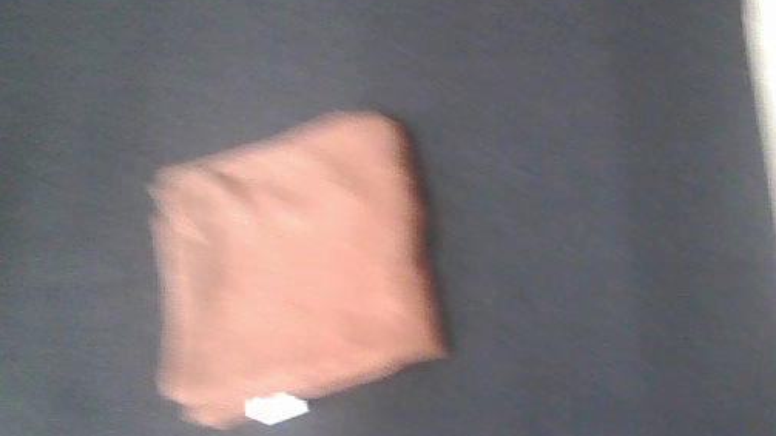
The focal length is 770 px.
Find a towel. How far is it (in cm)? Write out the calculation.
Position in the image: (293, 262)
Edges: (268, 140), (307, 397)
Apparent size = √((307 - 268)² + (397 - 140)²) = 260 px
Physical size ≈ 16.9 cm
Depth = focal length · physical size / apparent size = 770 · 16.9 / 260 = 50.0 cm
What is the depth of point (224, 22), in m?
0.525
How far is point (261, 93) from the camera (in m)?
0.511
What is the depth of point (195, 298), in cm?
47.9
